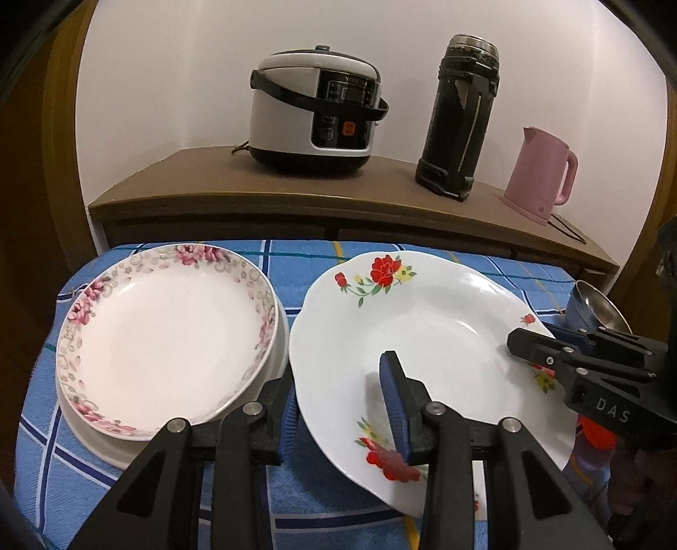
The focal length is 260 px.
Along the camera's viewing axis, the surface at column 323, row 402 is four inches out.
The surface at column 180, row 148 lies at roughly twenty inches from the camera.
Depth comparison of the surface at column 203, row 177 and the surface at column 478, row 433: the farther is the surface at column 203, row 177.
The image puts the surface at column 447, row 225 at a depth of fourteen inches.
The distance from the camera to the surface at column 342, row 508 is four inches.
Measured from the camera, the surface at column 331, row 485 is four inches away.
